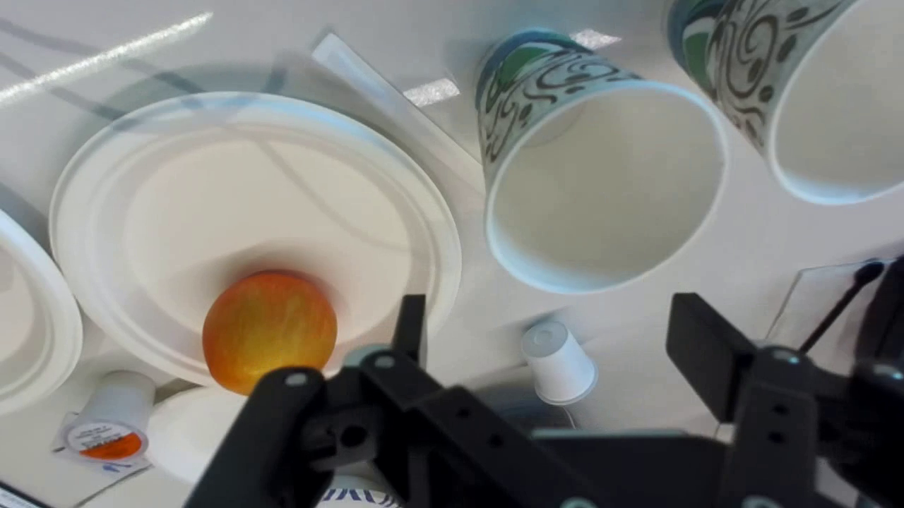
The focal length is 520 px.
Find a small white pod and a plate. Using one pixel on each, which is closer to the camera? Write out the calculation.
Small white pod: pixel (561, 363), depth: about 36.6 cm
Plate: pixel (177, 190), depth: about 27.8 cm
Compare the depths: 27.8 < 36.6
Closer to the camera: plate
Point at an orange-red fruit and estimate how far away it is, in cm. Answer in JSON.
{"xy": [270, 331], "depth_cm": 28.8}
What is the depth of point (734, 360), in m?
0.127
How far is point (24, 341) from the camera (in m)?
0.312
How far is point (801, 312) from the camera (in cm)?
41.7
